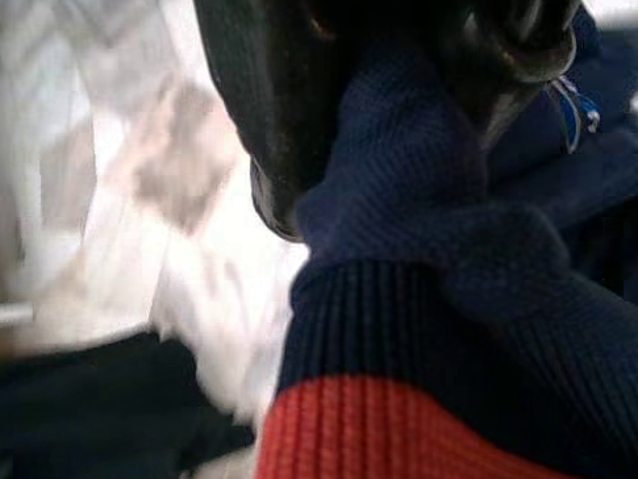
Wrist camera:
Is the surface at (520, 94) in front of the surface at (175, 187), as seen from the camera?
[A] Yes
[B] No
A
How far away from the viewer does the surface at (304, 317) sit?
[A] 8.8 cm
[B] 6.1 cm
B
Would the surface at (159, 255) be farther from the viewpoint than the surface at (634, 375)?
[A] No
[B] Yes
B
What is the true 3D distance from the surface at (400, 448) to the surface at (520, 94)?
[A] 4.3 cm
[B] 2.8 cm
A
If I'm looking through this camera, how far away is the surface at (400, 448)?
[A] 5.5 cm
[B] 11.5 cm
A
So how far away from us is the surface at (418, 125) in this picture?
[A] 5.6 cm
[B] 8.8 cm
A
